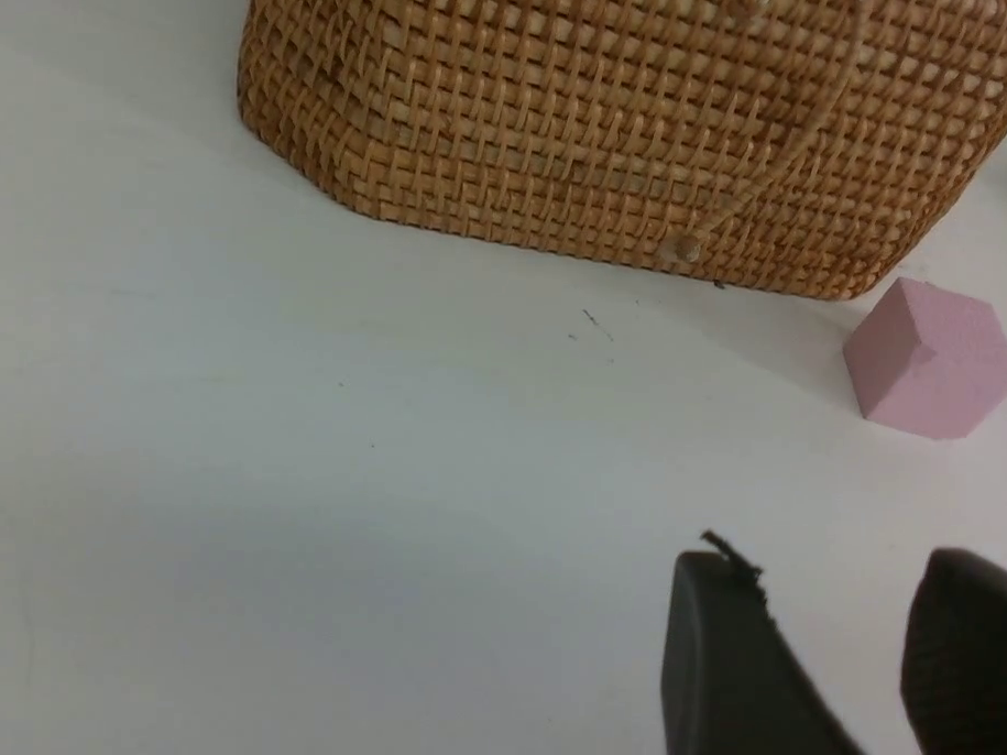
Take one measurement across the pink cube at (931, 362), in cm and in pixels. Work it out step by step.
Actual span ≈ 4.9 cm
Endpoints: (909, 432), (954, 292)
Apparent span = √((954 − 909)² + (432 − 292)²) = 147 px
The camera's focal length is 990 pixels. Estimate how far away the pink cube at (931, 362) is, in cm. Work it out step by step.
Distance = focal length × actual span ÷ apparent span = 990 × 4.9 ÷ 147 = 33.0 cm
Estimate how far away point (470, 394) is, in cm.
28.3
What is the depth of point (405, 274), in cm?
31.2
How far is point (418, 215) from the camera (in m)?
0.32
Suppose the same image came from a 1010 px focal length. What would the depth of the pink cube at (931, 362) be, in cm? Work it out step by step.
Distance = focal length × actual span ÷ apparent span = 1010 × 4.9 ÷ 147 = 33.7 cm
